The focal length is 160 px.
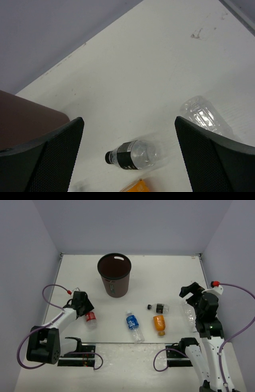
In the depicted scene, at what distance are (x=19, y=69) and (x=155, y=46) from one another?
622 millimetres

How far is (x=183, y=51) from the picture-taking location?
1.369 ft

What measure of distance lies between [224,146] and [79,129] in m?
0.112

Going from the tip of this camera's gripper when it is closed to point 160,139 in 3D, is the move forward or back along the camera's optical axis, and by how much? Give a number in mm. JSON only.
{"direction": "forward", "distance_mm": 227}

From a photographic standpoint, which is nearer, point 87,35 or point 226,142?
point 226,142

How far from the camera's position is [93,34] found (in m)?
0.639

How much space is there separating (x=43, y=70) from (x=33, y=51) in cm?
10.9

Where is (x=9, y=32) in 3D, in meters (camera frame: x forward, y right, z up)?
(0.552, -0.431, 0.235)

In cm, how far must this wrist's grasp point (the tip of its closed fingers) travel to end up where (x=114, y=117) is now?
31.3

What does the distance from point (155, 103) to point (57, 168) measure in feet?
1.099

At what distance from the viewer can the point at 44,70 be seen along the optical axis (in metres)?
0.727

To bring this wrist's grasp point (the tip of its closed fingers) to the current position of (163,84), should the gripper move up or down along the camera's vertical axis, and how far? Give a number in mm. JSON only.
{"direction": "up", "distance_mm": 55}

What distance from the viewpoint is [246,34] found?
1.169ft

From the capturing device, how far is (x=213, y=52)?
0.379 m

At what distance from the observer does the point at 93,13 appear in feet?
1.889

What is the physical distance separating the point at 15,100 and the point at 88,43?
1.130 feet

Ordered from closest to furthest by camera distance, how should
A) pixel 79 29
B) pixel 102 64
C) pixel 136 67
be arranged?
1. pixel 136 67
2. pixel 102 64
3. pixel 79 29

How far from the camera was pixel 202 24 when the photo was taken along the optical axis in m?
0.415

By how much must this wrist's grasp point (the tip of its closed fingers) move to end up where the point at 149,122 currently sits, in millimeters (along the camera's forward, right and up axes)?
(253, 49, -43)

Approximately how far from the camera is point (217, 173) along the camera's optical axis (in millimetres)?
78

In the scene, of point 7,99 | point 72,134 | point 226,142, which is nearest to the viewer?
point 226,142

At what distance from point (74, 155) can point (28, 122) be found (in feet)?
1.110

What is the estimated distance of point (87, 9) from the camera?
55.9 cm

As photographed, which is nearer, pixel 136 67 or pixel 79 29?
pixel 136 67

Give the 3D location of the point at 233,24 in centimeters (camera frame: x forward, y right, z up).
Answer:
(37.7, 25.0, 18.1)

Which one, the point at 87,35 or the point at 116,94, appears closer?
the point at 116,94

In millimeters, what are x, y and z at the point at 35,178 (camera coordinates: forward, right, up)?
(74, -46, -39)
